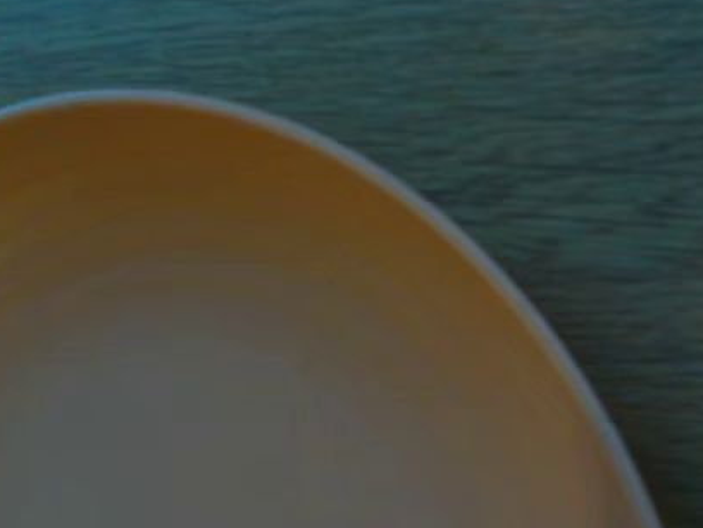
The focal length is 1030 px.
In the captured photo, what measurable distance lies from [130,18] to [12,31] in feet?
0.093

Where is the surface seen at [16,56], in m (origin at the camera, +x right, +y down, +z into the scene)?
(-0.065, -0.040, 0.207)

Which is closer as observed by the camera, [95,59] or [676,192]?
[676,192]

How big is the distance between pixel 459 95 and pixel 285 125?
29 millimetres

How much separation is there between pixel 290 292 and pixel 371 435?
0.091 ft

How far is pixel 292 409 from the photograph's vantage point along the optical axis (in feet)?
0.563

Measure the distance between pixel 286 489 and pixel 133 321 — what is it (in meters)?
0.042

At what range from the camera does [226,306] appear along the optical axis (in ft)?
0.587

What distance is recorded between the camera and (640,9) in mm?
152

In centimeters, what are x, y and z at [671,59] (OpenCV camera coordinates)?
(4.6, -3.0, 14.9)

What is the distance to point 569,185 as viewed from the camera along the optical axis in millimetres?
156

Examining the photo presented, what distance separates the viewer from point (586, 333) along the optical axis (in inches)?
6.05

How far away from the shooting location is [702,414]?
0.146m

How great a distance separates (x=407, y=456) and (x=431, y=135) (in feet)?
0.169

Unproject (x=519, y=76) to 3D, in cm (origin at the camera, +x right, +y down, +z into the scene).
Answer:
(2.6, -2.9, 16.0)

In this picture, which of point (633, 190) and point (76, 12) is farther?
point (76, 12)

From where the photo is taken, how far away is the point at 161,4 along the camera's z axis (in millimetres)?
192

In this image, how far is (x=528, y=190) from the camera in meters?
0.159

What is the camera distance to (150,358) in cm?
18.5
